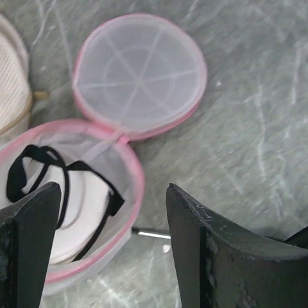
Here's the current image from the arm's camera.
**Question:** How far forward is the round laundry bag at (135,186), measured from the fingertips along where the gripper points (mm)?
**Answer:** Approximately 73 millimeters

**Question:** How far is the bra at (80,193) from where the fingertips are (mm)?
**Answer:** Approximately 112 millimeters

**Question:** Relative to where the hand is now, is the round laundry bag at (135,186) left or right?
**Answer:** Right

